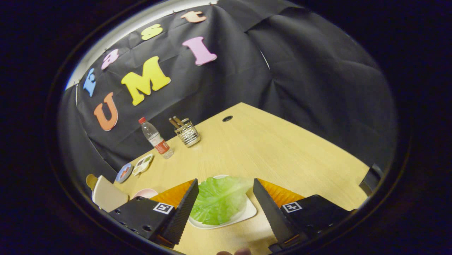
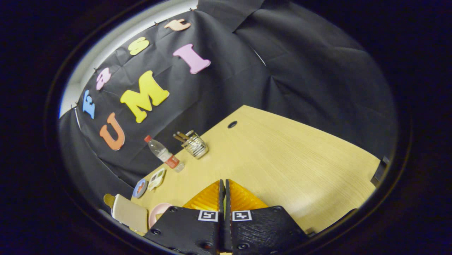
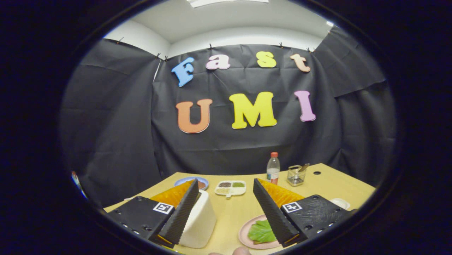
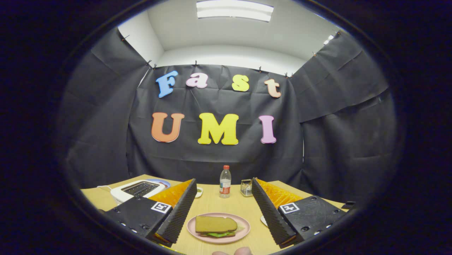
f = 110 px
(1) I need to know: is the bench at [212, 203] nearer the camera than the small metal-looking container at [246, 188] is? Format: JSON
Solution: {"result": true}
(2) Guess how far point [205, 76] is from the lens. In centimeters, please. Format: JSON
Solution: {"result_cm": 112.1}
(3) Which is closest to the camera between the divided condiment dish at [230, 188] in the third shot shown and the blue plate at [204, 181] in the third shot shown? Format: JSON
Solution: {"result": "divided condiment dish"}
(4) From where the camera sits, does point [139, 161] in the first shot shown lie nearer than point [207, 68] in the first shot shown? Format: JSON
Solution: {"result": true}
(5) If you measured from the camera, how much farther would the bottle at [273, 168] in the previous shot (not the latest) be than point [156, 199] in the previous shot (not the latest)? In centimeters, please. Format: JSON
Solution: {"result_cm": 39.2}
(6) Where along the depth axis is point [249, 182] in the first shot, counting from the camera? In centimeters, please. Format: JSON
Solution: {"result_cm": 20.6}
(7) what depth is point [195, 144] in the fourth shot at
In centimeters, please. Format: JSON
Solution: {"result_cm": 94.1}
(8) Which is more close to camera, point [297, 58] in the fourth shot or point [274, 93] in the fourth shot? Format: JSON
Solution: {"result": "point [274, 93] in the fourth shot"}
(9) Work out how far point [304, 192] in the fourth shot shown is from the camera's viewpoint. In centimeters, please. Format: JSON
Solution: {"result_cm": 47.8}
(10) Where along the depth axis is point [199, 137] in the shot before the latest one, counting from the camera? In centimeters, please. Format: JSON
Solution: {"result_cm": 87.4}
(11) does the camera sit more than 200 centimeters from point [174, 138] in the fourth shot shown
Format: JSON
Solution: {"result": false}
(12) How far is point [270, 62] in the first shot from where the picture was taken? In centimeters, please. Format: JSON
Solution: {"result_cm": 68.4}
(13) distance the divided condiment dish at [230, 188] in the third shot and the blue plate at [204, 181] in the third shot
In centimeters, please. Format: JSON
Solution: {"result_cm": 17.3}
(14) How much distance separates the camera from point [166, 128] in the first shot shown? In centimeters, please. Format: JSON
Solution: {"result_cm": 75.8}
